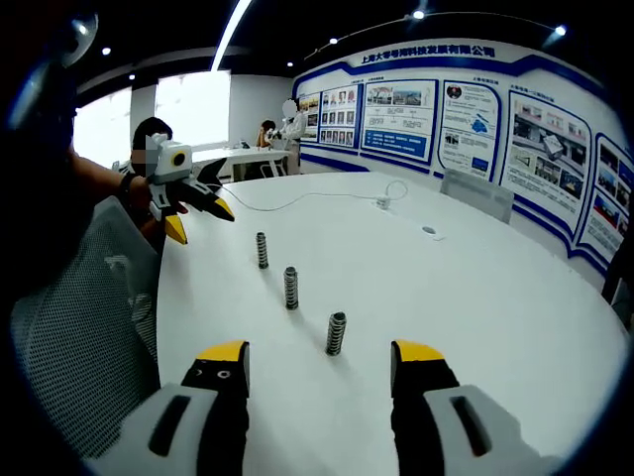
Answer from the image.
The distance between the camera and the spot at pixel (218, 358) comes out to 8.0 cm.
Looking at the spot at pixel (272, 339) and the spot at pixel (395, 221), what sits nearer the lens is the spot at pixel (272, 339).
Looking through the camera, the spot at pixel (398, 102) is about 201.8 cm away.
Of the spot at pixel (387, 136) and the spot at pixel (351, 354), the one sitting further away is the spot at pixel (387, 136).
From where the picture was taken, the spot at pixel (287, 339) is about 21.1 cm away.
The vector from the spot at pixel (218, 358) to the spot at pixel (398, 102) has a length of 283.3 cm.
